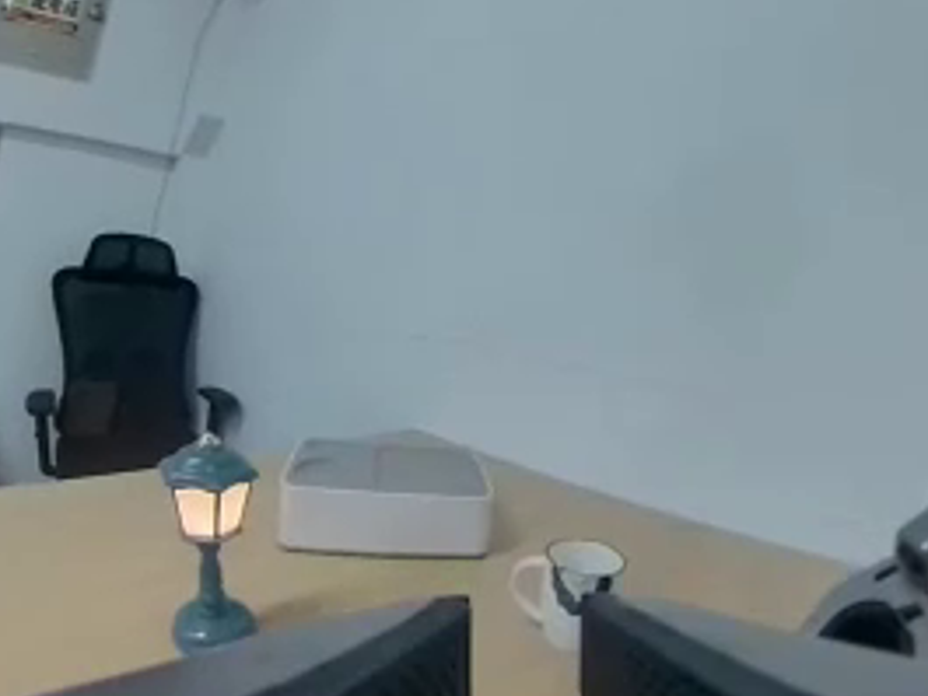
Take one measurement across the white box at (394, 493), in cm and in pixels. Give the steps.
Physical span ≈ 25.3 cm
Endpoints: (281, 493), (492, 493)
Span in pixels = 492 - 281 = 211 px
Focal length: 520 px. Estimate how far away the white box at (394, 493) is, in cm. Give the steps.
Distance = focal length · physical span / span in pixels = 520 · 25.3 / 211 = 62.4 cm
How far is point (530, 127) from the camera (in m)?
1.03
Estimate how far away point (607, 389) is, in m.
0.94
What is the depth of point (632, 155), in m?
0.91
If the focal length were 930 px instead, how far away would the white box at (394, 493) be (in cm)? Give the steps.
Distance = focal length · physical span / span in pixels = 930 · 25.3 / 211 = 111.5 cm
